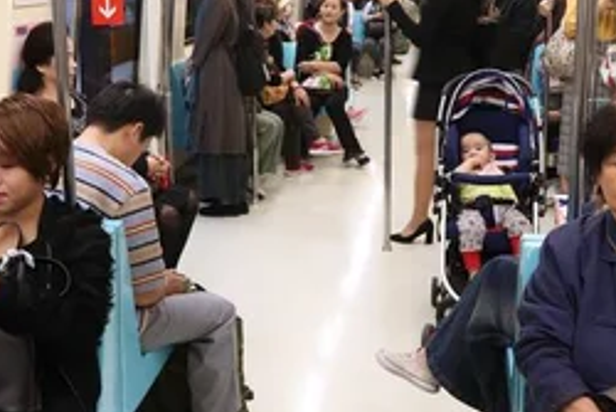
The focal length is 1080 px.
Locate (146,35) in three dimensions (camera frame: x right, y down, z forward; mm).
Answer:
(-1116, -1177, 7405)

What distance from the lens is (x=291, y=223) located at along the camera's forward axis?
7.25 metres

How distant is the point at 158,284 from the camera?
340cm

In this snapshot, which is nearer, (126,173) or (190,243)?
(126,173)

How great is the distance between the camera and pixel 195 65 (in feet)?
23.4

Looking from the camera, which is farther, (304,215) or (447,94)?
(304,215)

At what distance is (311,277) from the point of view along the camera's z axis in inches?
236

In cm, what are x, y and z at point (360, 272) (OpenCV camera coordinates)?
(30, 37, 610)

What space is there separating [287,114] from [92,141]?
5.51 metres

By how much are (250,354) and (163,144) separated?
9.38 ft

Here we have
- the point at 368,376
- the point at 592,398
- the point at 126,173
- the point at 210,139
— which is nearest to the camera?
the point at 592,398

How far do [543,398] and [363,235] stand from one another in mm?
4361

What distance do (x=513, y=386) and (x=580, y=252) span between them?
0.79 m

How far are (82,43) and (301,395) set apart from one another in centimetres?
421

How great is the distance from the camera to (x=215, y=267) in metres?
6.19

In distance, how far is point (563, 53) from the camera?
6822mm

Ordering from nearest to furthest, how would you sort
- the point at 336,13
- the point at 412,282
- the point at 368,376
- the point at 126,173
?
the point at 126,173
the point at 368,376
the point at 412,282
the point at 336,13

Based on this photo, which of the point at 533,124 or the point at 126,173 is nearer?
the point at 126,173

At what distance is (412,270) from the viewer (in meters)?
6.16

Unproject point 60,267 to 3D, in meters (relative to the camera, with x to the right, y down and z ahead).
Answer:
(-0.59, 0.15, 2.59)

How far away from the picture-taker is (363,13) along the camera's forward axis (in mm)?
15821

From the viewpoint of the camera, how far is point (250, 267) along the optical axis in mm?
6186

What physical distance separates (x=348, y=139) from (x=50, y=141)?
22.3 ft
